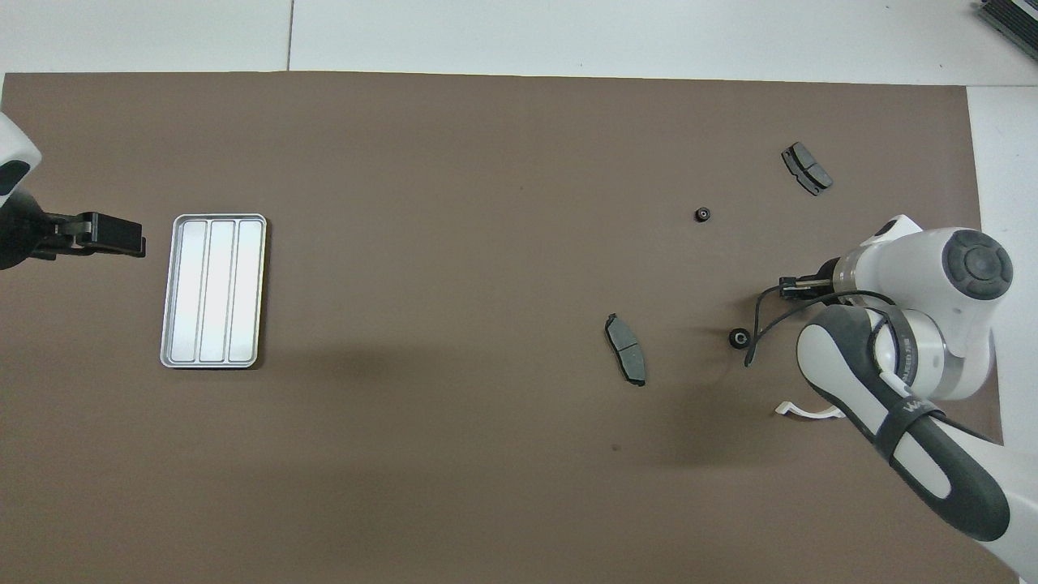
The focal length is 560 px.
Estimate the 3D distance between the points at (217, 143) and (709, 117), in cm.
81.2
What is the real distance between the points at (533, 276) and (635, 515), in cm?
39.7
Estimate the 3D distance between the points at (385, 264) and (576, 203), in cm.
32.0
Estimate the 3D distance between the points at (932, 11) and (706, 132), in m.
0.462
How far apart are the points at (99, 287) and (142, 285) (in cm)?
6.9
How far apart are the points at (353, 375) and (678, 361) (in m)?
0.506
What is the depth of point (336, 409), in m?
0.853
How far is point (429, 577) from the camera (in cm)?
82.1
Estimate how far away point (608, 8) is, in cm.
95.7
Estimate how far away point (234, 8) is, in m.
0.945
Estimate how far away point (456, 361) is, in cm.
86.2
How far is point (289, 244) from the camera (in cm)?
88.6
